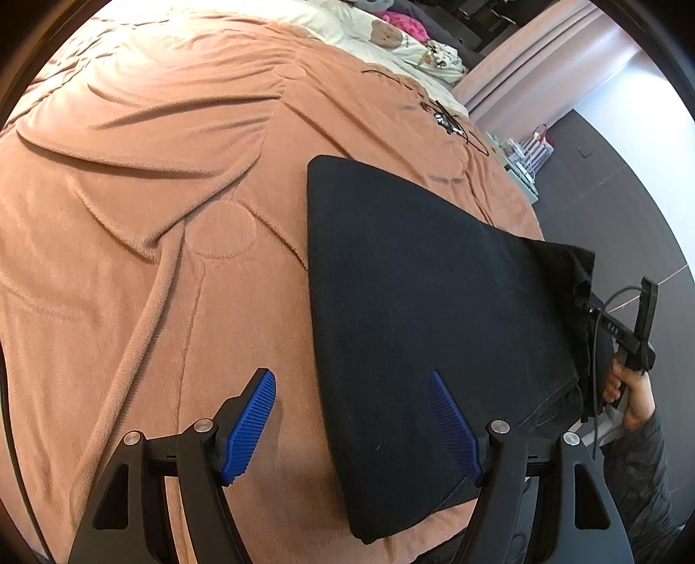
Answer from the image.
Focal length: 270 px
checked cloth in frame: Nope.
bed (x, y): (152,195)
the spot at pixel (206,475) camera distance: 5.2 centimetres.
